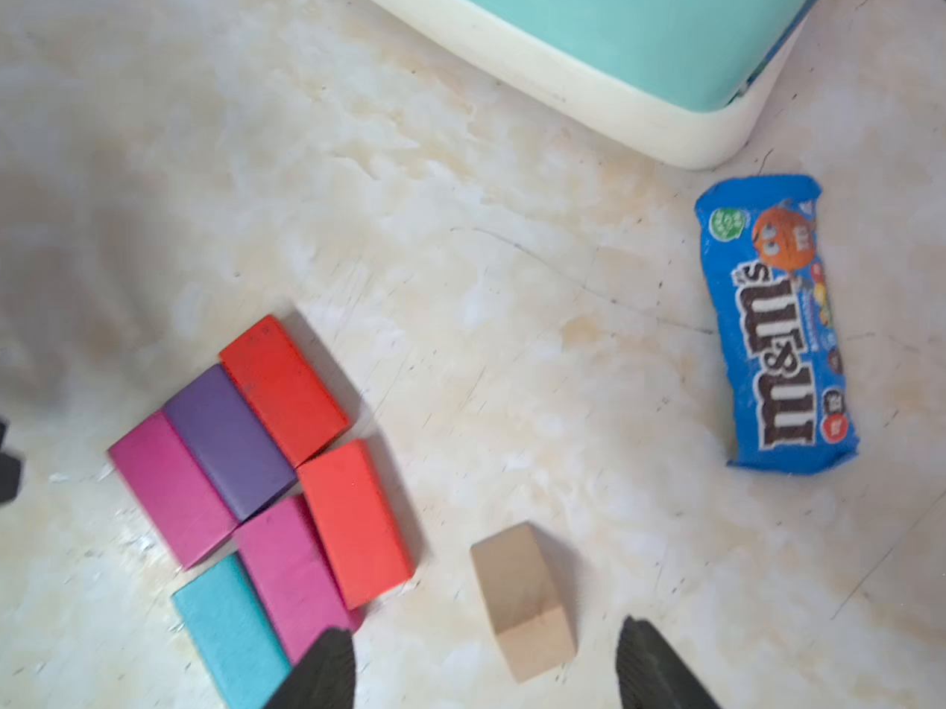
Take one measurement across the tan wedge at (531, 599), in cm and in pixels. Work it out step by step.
Real size ≈ 3.2 cm
Opposite edges: (487, 613), (562, 590)
Size in pixels = √((562 − 487)² + (613 − 590)²) = 78 px
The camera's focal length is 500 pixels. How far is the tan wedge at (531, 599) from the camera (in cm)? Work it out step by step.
Distance from the camera = focal length × real size / size in pixels = 500 × 3.2 / 78 = 20.5 cm
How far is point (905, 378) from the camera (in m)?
0.247
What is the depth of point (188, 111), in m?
0.255
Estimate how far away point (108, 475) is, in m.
0.228
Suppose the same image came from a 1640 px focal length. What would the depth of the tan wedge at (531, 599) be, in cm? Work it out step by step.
Distance from the camera = focal length × real size / size in pixels = 1640 × 3.2 / 78 = 67.3 cm
